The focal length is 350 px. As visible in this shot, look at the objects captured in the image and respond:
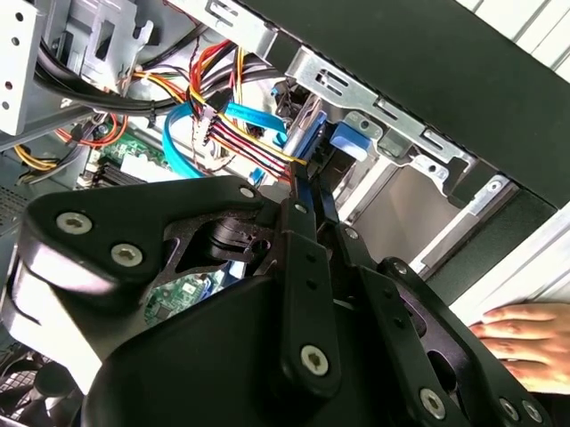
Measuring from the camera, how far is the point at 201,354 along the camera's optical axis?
0.211 ft

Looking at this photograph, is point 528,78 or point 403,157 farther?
point 403,157

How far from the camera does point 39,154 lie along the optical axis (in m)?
0.340

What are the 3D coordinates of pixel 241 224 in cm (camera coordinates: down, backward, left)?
(0.4, -11.1, 1.3)

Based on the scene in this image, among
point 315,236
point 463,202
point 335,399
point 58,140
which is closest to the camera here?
point 335,399

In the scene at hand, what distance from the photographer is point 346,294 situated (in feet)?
0.337

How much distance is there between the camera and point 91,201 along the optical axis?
79mm

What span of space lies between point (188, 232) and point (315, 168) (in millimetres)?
83

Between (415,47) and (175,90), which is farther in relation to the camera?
(175,90)

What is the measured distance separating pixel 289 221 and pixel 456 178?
7.9cm

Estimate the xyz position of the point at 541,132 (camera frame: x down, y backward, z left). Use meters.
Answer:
(-0.029, -0.127, -0.094)

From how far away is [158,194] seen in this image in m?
0.092

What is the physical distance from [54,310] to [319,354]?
0.171ft

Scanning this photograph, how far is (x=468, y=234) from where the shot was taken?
5.98 inches

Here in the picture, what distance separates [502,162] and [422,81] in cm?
4.5

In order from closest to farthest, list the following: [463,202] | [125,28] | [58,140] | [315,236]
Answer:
1. [315,236]
2. [463,202]
3. [125,28]
4. [58,140]

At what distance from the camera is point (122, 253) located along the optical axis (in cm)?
7.0

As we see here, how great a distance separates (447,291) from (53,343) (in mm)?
154

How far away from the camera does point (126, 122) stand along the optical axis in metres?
0.296

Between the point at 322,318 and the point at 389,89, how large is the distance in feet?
0.292

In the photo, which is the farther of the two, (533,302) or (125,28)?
(533,302)

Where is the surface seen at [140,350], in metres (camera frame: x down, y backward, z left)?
(0.024, -0.060, 0.025)

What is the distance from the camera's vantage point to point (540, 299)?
0.365m
